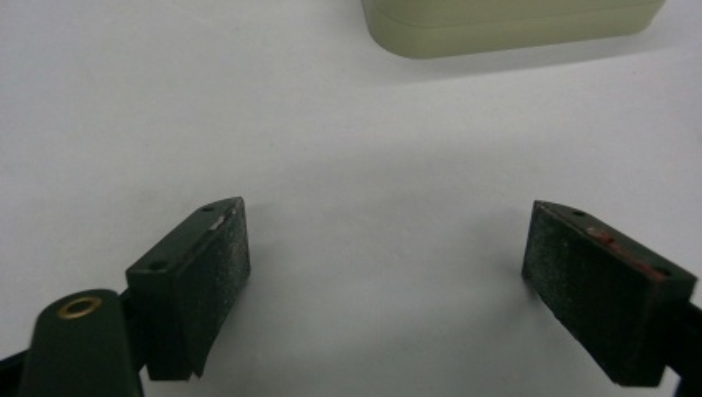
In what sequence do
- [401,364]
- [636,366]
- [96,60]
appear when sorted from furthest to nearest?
1. [96,60]
2. [401,364]
3. [636,366]

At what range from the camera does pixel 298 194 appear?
4.49 inches

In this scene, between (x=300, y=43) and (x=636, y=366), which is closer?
(x=636, y=366)

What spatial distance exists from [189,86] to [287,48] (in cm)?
4.1

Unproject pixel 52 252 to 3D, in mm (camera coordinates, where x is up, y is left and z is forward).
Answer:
(-16, 88, 105)

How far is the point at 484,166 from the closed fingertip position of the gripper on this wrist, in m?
0.04

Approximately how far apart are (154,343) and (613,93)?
0.541ft

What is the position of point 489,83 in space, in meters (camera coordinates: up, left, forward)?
(0.044, -0.052, 0.136)

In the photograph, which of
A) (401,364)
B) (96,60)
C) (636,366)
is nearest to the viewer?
(636,366)

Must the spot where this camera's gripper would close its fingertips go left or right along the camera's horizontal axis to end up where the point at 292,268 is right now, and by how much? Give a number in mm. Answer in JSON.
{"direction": "left", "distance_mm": 26}

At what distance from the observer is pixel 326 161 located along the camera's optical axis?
12.0 centimetres

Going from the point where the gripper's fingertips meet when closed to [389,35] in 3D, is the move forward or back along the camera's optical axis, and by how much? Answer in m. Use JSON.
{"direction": "forward", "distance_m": 0.024}

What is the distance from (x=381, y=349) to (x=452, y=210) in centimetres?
4.7

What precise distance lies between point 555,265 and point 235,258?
7.3cm

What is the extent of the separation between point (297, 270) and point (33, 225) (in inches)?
3.24

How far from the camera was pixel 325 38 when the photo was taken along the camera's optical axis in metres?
0.15

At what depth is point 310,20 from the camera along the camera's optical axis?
15.2 centimetres

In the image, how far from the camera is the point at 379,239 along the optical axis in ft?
0.35

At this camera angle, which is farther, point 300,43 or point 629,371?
point 300,43

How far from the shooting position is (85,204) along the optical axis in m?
0.11

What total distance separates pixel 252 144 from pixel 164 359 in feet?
0.25

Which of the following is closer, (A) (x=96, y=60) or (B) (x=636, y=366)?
(B) (x=636, y=366)

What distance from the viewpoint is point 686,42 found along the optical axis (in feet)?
0.48

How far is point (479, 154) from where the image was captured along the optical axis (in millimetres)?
121

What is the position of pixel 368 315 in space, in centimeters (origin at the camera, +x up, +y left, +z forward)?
(-3.2, -0.5, 9.7)

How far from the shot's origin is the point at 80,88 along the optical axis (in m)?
0.13

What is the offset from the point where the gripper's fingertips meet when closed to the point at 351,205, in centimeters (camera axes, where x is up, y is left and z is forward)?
(0.5, 0.9, -0.1)
